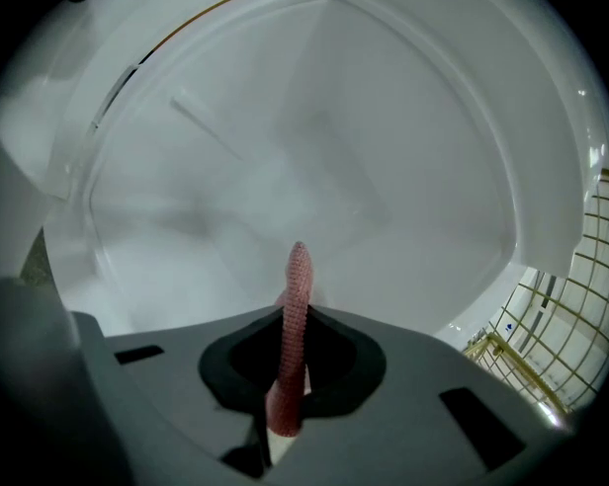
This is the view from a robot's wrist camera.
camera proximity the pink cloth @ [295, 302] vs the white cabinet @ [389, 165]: the pink cloth
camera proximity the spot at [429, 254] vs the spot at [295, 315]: the spot at [295, 315]
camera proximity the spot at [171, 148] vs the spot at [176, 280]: the spot at [171, 148]
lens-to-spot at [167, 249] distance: 155 mm
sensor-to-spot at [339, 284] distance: 223 mm
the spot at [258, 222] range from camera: 218 mm
